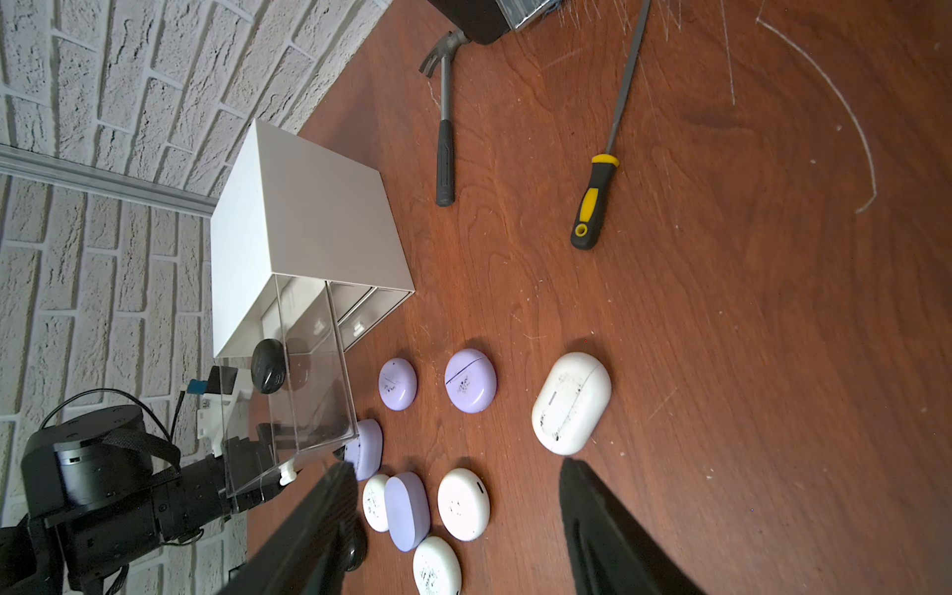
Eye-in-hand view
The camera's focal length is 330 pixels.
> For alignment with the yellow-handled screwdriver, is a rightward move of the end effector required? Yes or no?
Yes.
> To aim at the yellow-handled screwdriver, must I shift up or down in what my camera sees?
Up.
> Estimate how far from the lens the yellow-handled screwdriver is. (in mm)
227 mm.
